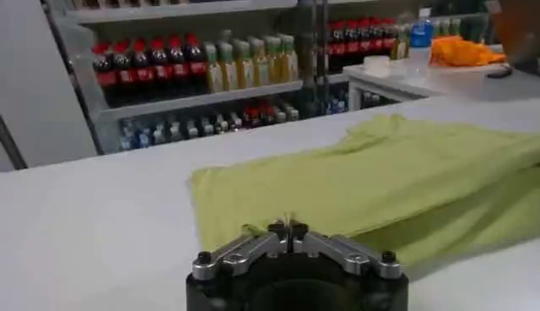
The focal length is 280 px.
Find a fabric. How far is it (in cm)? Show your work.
Position in the image: (454, 51)
Edges: (467, 40), (467, 65)
Size in pixels = 65 − 40 = 25 px
True size ≈ 8.8 cm
Depth = focal length × true size / size in pixels = 280 × 8.8 / 25 = 98.6 cm
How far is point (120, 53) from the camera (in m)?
1.11
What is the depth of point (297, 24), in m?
1.27
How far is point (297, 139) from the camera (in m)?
0.53
